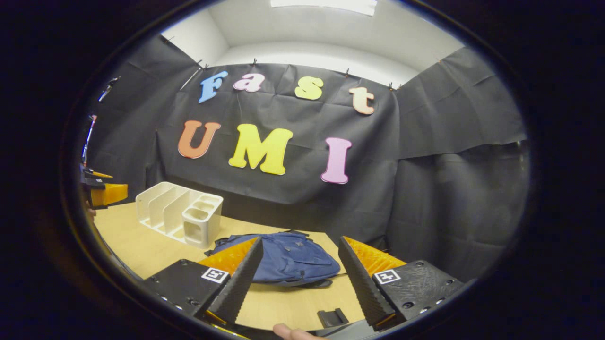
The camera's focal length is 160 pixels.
1. Of the two, the spot at (238, 134) and the spot at (200, 252), which is closest to the camera?
the spot at (200, 252)
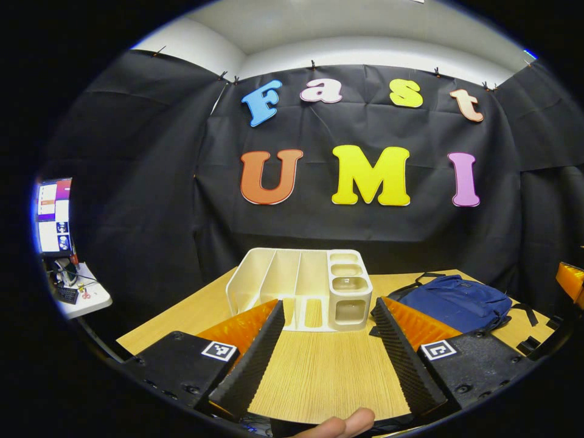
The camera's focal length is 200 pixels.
2. Of the two, the white bookshelf organiser near (306, 289) and the spot at (179, 165), which is closest to the camera?
the white bookshelf organiser near (306, 289)
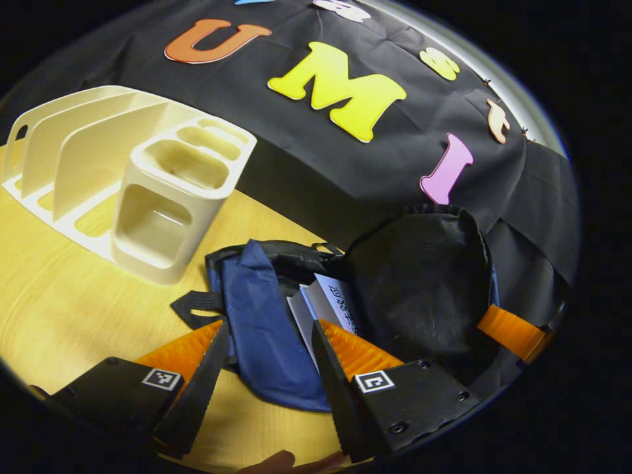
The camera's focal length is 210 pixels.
3. Of the two, the cream bookshelf near (129, 178) and the spot at (249, 334), which is closest to the camera?
the cream bookshelf near (129, 178)
